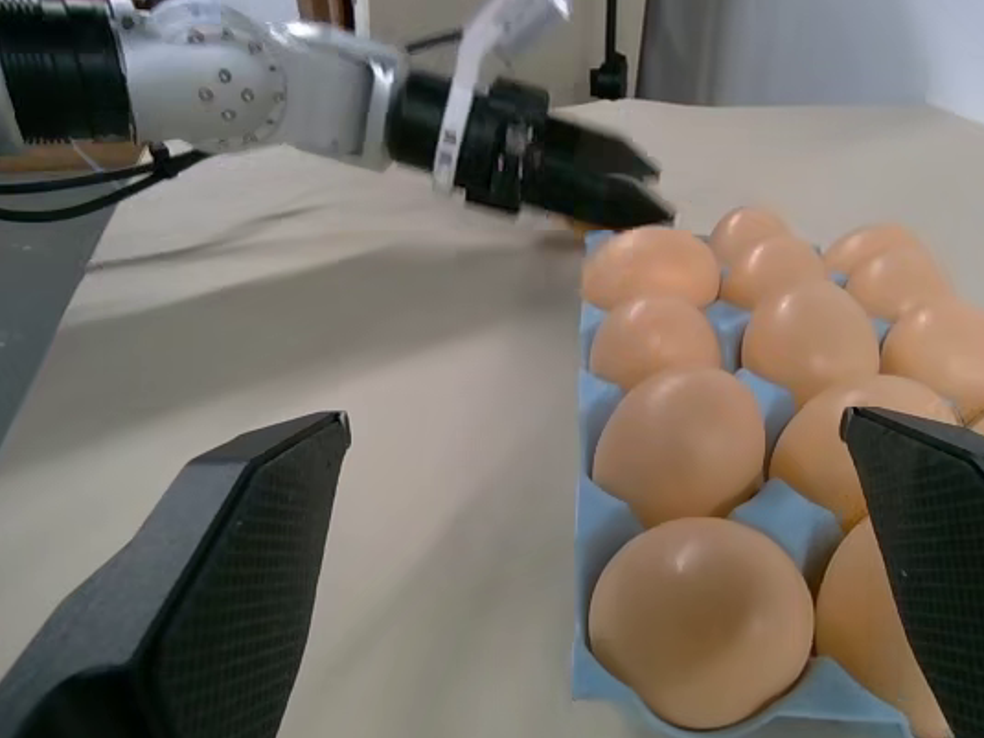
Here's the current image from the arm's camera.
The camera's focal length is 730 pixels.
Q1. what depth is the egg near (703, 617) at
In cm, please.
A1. 13 cm.

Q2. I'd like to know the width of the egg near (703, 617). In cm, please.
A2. 4 cm.

